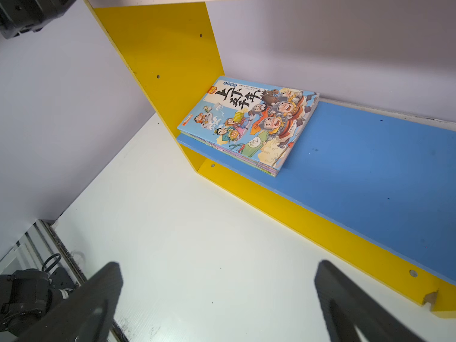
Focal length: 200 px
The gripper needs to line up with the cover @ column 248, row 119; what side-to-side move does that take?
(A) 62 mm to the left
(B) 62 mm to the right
(B)
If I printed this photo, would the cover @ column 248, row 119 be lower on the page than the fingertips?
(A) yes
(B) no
(B)
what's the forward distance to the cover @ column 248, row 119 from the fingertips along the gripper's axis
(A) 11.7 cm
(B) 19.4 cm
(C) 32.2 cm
(C)
